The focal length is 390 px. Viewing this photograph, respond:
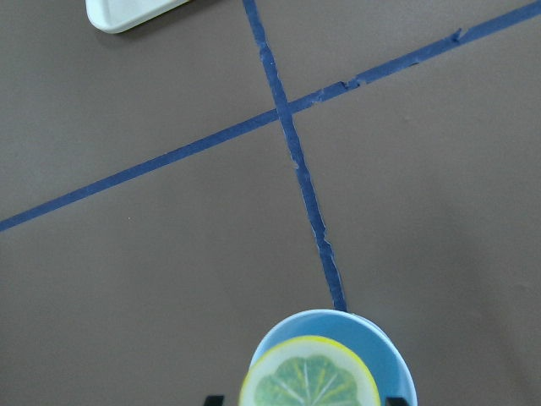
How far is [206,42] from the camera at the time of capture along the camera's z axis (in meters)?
0.332

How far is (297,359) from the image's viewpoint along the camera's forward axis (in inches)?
6.03

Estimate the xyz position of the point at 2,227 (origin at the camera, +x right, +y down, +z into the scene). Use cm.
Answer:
(-25.7, 2.5, 37.1)

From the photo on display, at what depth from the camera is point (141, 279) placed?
1.029 ft

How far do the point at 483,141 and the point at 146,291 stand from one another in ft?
0.876

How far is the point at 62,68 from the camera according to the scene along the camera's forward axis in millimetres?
381

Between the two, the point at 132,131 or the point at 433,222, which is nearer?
the point at 433,222

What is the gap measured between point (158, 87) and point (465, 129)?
0.809 ft

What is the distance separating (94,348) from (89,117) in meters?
0.203

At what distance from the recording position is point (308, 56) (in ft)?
0.987

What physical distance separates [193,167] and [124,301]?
0.397ft

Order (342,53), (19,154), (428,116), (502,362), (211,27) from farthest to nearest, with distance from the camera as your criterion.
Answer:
(19,154)
(211,27)
(342,53)
(428,116)
(502,362)

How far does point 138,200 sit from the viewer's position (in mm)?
327

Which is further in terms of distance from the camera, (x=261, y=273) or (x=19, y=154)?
(x=19, y=154)

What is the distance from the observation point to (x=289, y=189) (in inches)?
11.31

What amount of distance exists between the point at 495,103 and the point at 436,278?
0.120 meters

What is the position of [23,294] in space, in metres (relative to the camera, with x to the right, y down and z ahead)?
(-0.222, 0.083, 0.349)

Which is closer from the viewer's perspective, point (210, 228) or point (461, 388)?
point (461, 388)

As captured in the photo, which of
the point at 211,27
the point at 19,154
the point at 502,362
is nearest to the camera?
the point at 502,362

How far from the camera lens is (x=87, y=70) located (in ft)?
1.215

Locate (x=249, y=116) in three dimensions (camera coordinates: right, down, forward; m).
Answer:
(-0.017, -0.067, 0.308)

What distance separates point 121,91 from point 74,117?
5.4 centimetres

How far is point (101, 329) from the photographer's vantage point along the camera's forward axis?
318 mm
